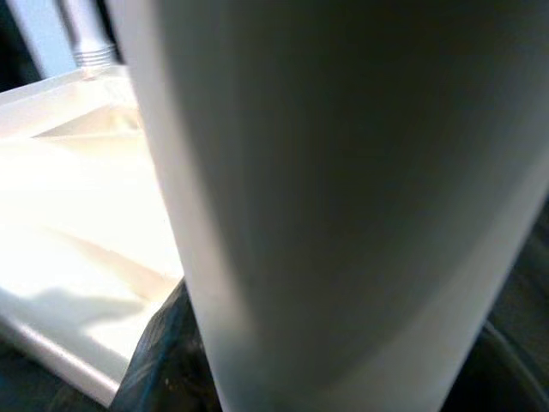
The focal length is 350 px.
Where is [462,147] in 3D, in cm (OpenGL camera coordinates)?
(2.6, 0.8, -4.8)

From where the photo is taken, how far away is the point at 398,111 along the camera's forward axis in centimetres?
4.3

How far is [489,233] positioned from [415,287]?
2.9 cm

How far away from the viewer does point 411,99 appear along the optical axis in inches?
1.67

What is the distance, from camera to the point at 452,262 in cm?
6.0

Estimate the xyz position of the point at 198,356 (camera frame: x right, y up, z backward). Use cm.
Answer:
(-1.4, -2.8, -6.2)

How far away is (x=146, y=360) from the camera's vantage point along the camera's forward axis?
58mm

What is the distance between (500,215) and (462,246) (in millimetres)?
18

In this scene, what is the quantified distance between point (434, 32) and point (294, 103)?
0.058ft

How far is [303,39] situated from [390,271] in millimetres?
35

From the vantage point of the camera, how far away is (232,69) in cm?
4.6

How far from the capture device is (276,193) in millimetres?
50

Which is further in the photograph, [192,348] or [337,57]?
[192,348]

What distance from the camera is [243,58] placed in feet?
0.146

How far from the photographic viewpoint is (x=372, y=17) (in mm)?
38

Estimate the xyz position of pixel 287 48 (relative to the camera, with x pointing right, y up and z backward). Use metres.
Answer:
(0.002, 0.019, -0.042)

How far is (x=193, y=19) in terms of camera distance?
0.045 meters

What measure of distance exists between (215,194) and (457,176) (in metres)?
0.036

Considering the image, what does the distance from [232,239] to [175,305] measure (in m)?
0.021
